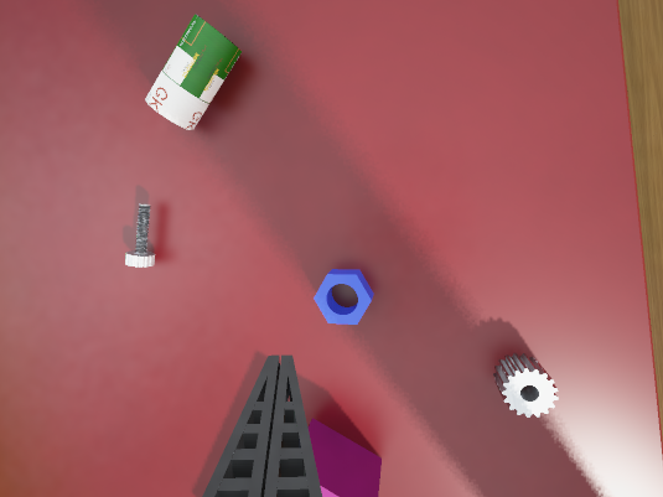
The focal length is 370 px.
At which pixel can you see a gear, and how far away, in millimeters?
(521, 376), 212 millimeters

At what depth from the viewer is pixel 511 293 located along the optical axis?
0.750ft

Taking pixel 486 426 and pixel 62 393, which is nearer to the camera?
pixel 486 426

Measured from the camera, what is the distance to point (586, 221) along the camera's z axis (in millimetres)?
215

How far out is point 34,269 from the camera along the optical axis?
0.300 m

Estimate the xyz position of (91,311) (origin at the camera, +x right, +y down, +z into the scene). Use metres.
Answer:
(-0.192, 0.050, 0.294)

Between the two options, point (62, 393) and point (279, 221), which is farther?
point (62, 393)

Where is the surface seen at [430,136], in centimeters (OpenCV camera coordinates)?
(6.1, -6.9, 22.6)

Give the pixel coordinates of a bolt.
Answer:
[143, 236]

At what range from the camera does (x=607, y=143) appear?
0.207 m

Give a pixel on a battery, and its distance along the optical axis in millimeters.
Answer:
[192,73], 219 millimeters

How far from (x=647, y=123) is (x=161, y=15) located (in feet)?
2.792

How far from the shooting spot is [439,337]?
0.791 feet

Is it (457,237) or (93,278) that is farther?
(93,278)

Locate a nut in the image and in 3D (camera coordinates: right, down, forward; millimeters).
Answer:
[333,307], at (2, 38, 242)

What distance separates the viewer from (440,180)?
228 millimetres

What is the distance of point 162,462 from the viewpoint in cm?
29.9

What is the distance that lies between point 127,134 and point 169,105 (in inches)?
2.61

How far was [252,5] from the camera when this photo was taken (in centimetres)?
23.6

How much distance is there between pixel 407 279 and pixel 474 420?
0.102 meters

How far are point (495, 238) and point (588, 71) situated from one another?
10.5cm
